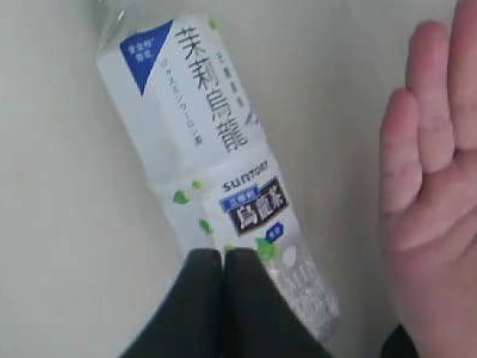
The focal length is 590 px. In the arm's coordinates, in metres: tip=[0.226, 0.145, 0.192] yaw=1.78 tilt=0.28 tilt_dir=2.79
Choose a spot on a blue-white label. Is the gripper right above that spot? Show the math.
Blue-white label: at (204, 134)
Spot straight below the gripper: (166, 161)
Error right in the picture ≈ 0.016 m
Error up in the picture ≈ 0.014 m
Picture right, in the arm's axes = (cos(yaw), sin(yaw)) = (cos(1.78), sin(1.78)) = (-0.208, 0.978)
Picture up, in the arm's axes = (-sin(yaw), cos(yaw)) = (-0.978, -0.208)
Move = error right × picture right + error up × picture up = 0.016 × (-0.208, 0.978) + 0.014 × (-0.978, -0.208) = (-0.017, 0.013) m
Target = tip + move = (0.226, 0.145) + (-0.017, 0.013) = (0.209, 0.158) m
Distance to move = √((-0.017)² + 0.013²) = 0.021 m
Lined up (within 0.02 m)? 0.021 ≥ 0.02, so no
